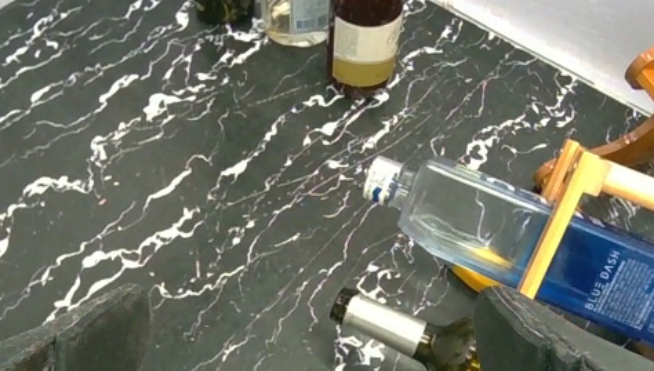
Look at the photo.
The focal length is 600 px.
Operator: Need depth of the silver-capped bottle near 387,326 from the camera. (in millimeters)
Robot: 428mm.
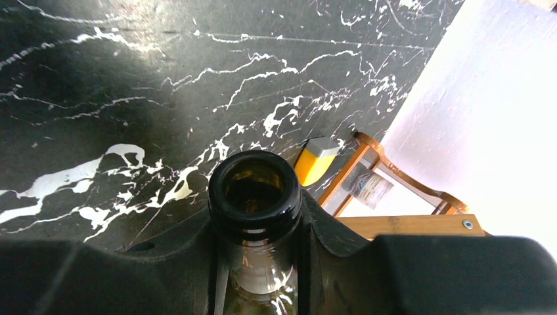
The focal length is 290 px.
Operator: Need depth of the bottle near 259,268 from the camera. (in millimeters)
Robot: 104mm.
